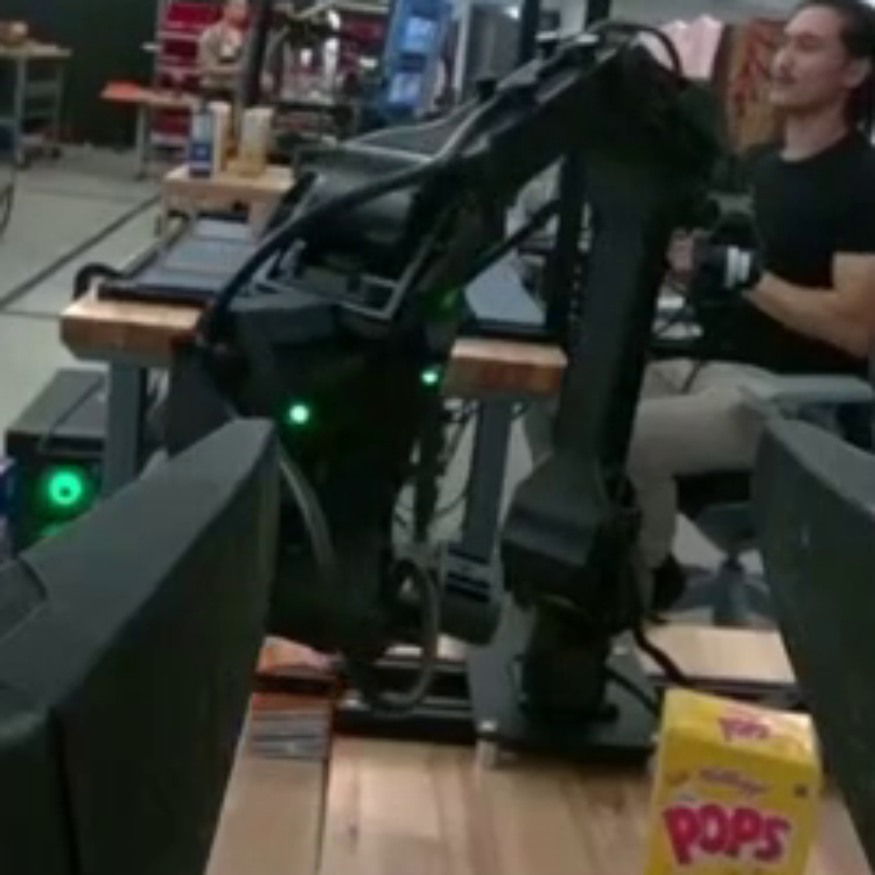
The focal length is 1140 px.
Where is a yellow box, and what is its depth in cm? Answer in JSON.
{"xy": [736, 757], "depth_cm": 53.6}
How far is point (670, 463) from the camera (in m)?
2.241
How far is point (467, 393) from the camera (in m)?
1.741
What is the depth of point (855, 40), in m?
2.113
